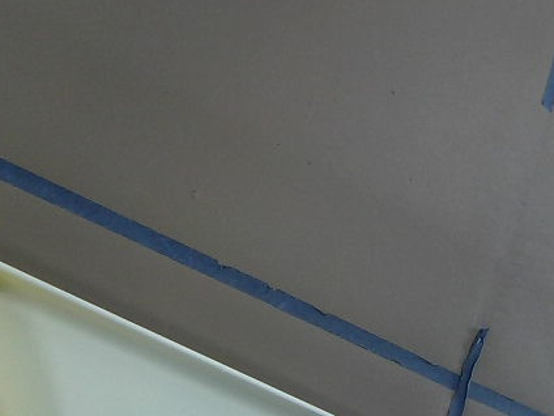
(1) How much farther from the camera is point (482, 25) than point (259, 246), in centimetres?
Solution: approximately 8.1 cm
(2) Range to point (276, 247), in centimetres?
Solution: approximately 34.5 cm
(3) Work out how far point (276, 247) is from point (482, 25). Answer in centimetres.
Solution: approximately 22.3 cm
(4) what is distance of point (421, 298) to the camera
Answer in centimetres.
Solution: approximately 36.7 cm
